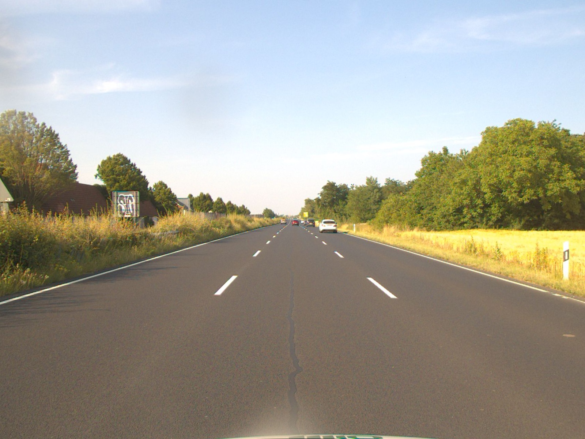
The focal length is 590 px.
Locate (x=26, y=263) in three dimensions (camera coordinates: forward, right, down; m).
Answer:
(13.94, -6.21, 0.98)

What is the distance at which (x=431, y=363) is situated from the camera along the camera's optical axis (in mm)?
6260

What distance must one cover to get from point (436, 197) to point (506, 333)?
6448cm

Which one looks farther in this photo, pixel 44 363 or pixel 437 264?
pixel 437 264

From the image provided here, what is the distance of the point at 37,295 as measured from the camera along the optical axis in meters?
11.3

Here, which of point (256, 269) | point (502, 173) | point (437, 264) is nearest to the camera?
point (256, 269)

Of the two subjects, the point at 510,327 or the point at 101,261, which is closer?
the point at 510,327

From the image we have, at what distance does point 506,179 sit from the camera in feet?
176

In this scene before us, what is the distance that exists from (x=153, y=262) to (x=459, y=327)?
13327 mm

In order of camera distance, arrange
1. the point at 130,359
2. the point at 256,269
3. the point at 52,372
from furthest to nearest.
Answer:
1. the point at 256,269
2. the point at 130,359
3. the point at 52,372

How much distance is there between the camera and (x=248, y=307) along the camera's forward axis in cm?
1010

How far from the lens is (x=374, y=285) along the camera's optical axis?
13.1m

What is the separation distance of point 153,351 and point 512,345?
430 cm

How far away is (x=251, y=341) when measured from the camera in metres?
7.14

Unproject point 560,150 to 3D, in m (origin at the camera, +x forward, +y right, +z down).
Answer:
(57.73, 26.46, -6.53)

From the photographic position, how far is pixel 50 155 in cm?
5621

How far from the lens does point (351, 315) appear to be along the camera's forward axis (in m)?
9.34

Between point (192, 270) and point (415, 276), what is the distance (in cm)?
628

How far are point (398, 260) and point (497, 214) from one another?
40539 millimetres

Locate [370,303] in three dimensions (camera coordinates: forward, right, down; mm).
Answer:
(10564, 1408, 1437)

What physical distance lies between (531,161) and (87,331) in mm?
50705

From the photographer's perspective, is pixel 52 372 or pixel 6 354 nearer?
pixel 52 372

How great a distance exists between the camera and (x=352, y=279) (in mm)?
14693
